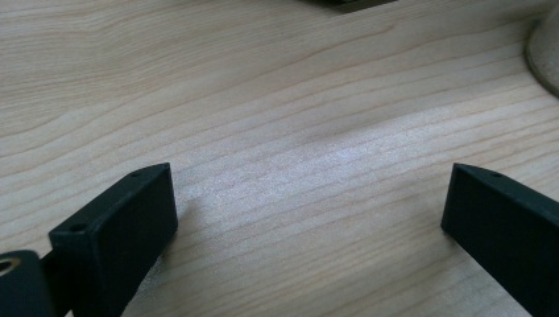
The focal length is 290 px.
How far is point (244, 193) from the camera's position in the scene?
118 mm

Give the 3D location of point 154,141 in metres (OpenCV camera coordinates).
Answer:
(-0.057, -0.008, 0.130)

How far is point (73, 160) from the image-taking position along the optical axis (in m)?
0.12

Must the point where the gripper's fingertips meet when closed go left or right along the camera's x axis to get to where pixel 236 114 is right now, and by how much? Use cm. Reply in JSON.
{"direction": "left", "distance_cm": 3.0}

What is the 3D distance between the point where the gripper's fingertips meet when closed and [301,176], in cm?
0.8

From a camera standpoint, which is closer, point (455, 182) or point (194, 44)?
point (455, 182)

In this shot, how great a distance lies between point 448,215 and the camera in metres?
0.10

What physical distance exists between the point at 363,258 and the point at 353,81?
83 millimetres

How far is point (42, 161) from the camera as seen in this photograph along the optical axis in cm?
12.5

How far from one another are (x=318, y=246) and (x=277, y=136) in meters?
0.05

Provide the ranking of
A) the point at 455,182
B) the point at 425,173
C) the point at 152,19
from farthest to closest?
the point at 152,19
the point at 425,173
the point at 455,182

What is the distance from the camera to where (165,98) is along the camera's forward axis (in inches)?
5.53

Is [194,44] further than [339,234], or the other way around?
[194,44]

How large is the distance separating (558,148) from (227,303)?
0.489 ft

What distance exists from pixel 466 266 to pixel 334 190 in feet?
0.18

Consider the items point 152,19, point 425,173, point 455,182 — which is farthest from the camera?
point 152,19

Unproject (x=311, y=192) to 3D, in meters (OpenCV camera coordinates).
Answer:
(0.013, 0.014, 0.118)

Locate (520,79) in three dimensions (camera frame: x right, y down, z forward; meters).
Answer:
(0.119, -0.039, 0.140)

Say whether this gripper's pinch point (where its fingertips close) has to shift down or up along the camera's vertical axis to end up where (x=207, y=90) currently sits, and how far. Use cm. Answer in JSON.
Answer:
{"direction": "up", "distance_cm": 4.1}

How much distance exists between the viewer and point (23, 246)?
0.11 metres

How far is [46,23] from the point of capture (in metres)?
0.17

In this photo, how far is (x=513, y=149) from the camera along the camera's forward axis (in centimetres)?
12.2

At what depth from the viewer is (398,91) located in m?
0.14

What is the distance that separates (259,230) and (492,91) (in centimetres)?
12.8

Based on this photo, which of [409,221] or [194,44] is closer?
[409,221]

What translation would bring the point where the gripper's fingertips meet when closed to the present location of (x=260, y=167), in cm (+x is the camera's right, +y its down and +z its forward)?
(-1.8, -0.4, 1.0)

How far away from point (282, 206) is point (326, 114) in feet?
0.16
